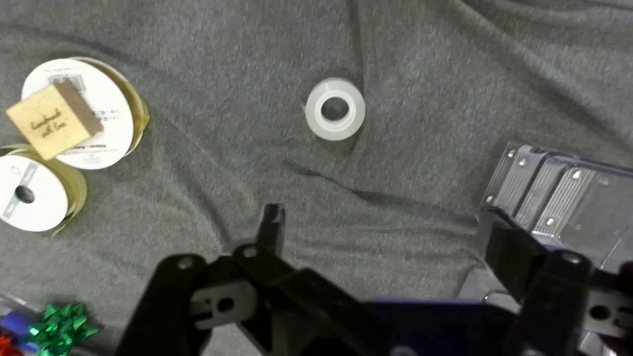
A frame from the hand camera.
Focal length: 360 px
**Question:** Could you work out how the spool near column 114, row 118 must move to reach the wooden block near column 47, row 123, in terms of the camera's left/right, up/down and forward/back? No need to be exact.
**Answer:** left: 5 cm, down: 1 cm, back: 1 cm

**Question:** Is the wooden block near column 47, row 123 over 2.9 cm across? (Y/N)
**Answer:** Y

